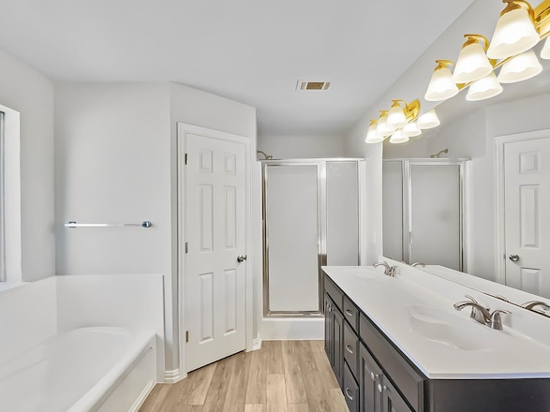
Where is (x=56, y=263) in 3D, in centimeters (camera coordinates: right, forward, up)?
(-173, 234, -46)

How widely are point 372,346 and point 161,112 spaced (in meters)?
2.17

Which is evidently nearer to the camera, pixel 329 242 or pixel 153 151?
pixel 153 151

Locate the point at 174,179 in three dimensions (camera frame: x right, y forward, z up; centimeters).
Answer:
(-81, 240, 21)

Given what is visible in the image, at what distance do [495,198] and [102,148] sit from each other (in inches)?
102

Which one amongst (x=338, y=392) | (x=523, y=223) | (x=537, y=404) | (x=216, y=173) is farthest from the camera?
(x=216, y=173)

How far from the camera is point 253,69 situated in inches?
86.0

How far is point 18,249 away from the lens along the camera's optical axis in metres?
2.02

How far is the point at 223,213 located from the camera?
108 inches

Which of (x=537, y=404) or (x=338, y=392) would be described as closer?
(x=537, y=404)

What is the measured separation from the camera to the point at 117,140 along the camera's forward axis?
2.37m

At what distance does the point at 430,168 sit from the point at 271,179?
5.69 ft

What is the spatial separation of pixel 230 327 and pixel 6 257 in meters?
1.79

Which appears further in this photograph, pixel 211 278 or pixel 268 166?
pixel 268 166

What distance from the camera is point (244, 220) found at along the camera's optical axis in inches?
114

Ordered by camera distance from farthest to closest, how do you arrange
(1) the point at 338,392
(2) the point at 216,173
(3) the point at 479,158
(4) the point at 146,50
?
1. (2) the point at 216,173
2. (1) the point at 338,392
3. (4) the point at 146,50
4. (3) the point at 479,158

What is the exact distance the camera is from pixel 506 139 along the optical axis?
1.31 meters

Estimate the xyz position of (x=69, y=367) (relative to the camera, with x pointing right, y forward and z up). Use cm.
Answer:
(-139, 201, -110)

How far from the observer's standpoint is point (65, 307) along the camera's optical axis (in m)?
2.32

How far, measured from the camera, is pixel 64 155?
2.35 m

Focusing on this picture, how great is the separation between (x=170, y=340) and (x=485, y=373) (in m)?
2.12

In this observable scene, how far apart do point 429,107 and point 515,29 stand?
858 millimetres

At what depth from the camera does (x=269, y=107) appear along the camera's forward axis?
9.78 feet
